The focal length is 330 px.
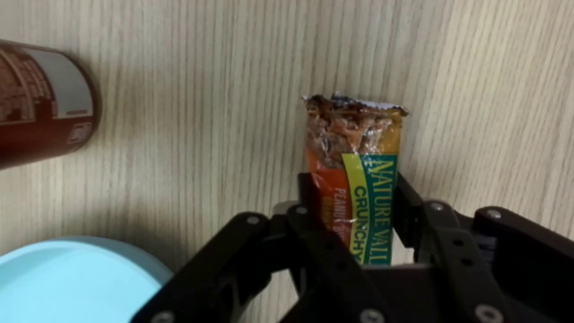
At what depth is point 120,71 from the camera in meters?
0.172

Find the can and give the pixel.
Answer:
[45,103]

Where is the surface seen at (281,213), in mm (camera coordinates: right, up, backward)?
(-4, -23, -134)

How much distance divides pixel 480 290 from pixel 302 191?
8.4 cm

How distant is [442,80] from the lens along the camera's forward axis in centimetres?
16.2

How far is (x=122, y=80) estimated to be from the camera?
0.173 m

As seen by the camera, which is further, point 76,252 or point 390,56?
point 76,252

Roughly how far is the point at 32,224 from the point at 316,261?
0.626 ft

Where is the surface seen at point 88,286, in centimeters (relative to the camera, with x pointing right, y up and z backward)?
(-12.1, -7.7, -19.6)

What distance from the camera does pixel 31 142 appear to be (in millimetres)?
135

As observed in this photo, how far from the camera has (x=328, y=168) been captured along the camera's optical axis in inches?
5.80

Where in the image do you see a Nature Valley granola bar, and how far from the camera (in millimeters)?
[354, 179], 146 millimeters

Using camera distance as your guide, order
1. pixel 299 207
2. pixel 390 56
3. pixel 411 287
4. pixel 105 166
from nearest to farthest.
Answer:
pixel 411 287
pixel 299 207
pixel 390 56
pixel 105 166

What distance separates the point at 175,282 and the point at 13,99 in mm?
97

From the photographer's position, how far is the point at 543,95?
0.160 metres

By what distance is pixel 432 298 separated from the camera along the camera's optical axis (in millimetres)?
83

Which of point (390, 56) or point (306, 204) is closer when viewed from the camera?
point (306, 204)

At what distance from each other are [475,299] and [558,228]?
0.464 feet

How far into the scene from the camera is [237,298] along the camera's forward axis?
0.342ft
